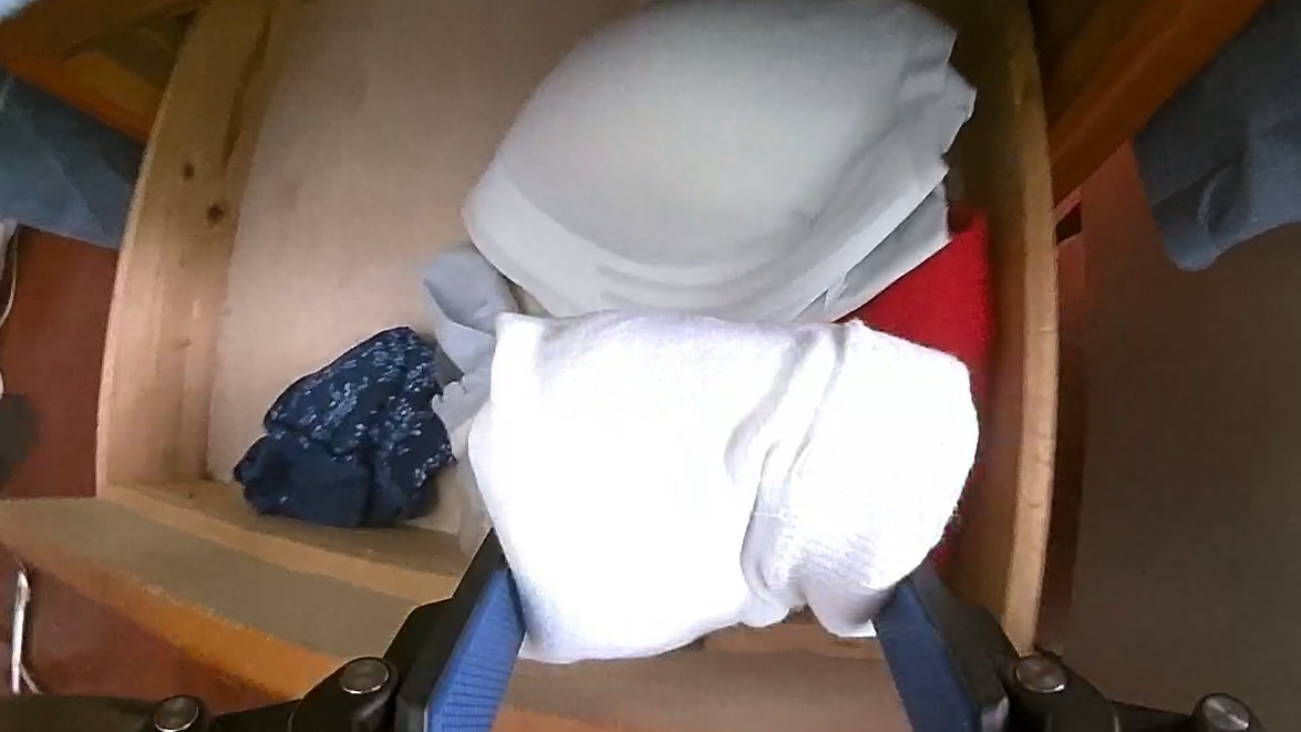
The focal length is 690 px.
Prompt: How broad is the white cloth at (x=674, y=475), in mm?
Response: 45 mm

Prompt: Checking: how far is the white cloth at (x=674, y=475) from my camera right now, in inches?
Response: 3.6 in

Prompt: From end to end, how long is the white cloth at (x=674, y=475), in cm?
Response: 6.7 cm

